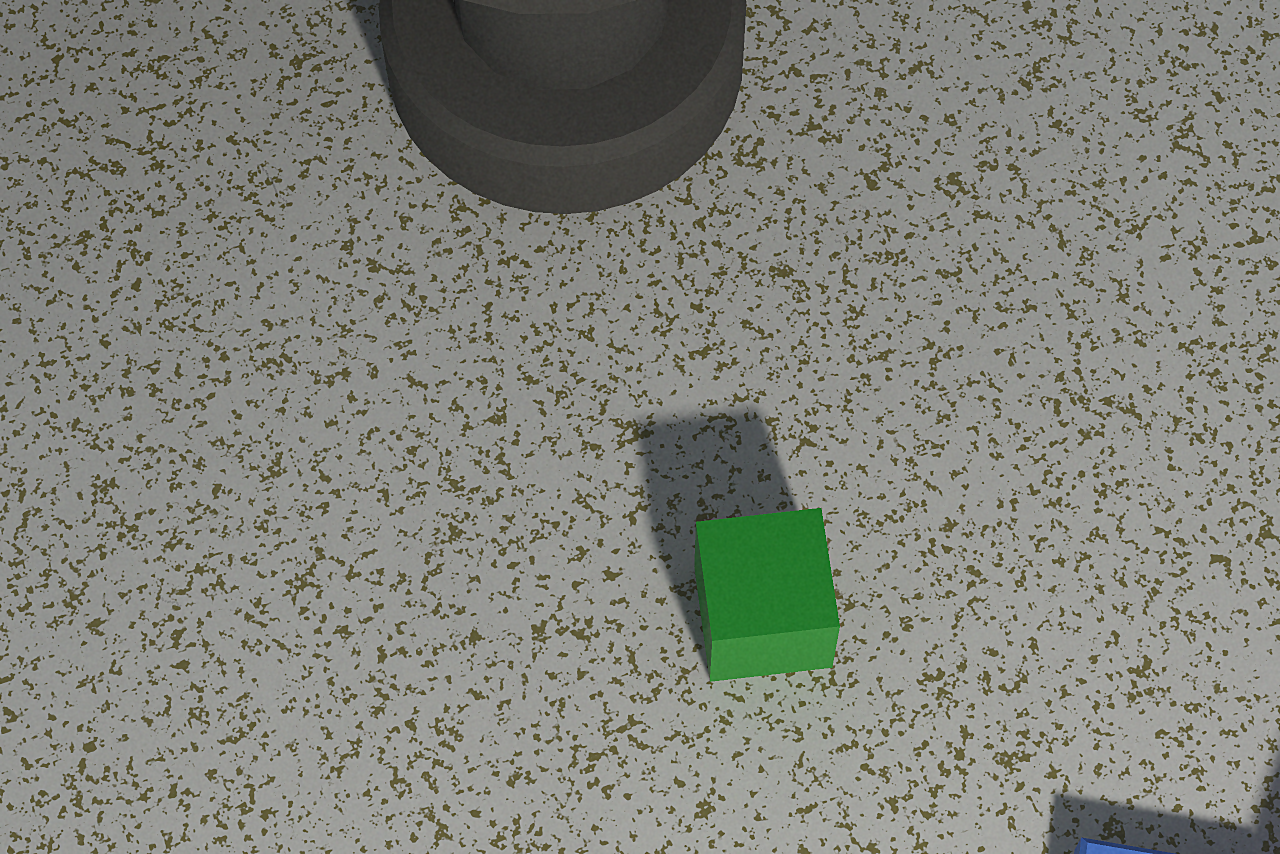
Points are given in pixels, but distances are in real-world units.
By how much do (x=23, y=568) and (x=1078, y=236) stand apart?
0.303 metres

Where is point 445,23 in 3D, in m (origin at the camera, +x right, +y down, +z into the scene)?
(-0.054, -0.111, 0.749)

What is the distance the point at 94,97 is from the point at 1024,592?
299 mm

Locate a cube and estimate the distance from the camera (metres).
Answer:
[766,594], 0.684 metres

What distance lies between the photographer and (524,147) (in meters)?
0.734

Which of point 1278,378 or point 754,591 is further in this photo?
point 1278,378

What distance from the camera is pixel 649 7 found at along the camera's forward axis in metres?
0.726

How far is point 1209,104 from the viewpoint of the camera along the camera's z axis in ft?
2.550

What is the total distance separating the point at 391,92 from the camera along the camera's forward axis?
0.773 meters

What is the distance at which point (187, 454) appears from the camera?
73.5 centimetres

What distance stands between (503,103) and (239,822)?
204 millimetres

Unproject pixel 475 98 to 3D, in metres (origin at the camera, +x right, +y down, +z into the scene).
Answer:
(-0.045, -0.089, 0.739)

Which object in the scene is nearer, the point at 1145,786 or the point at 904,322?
the point at 1145,786

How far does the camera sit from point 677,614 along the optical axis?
71.6 centimetres

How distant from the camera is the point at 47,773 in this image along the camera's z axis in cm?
69.9

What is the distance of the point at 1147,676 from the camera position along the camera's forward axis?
0.708 m

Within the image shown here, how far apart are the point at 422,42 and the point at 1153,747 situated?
0.894 ft
